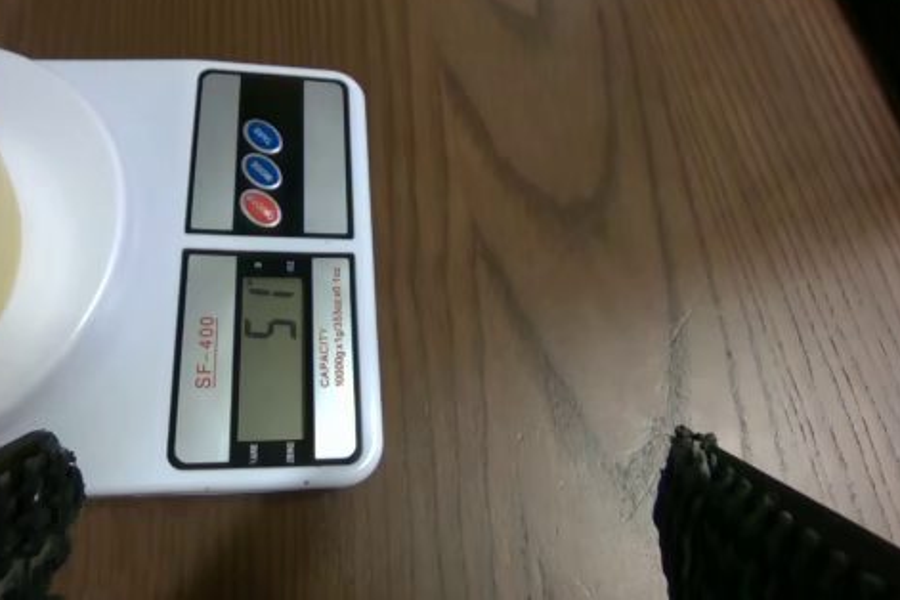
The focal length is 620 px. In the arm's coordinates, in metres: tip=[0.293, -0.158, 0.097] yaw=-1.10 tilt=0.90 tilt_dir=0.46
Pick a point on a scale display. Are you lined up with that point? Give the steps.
Scale display: at (270, 350)
Spot straight below the gripper: (364, 513)
Gap right in the picture ≈ -0.031 m
Gap up in the picture ≈ 0.046 m
Picture right, in the arm's axes = (cos(yaw), sin(yaw)) = (cos(-1.10), sin(-1.10)) = (0.454, -0.891)
Picture up, in the arm's axes = (-sin(yaw), cos(yaw)) = (0.891, 0.454)
Move = gap right × picture right + gap up × picture up = -0.031 × (0.454, -0.891) + 0.046 × (0.891, 0.454) = (0.027, 0.049) m
Goal = tip + move = (0.293, -0.158) + (0.027, 0.049) = (0.320, -0.109) m
Distance to move = √(0.027² + 0.049²) = 0.056 m
Lined up (within 0.02 m)? 0.056 ≥ 0.02, so no
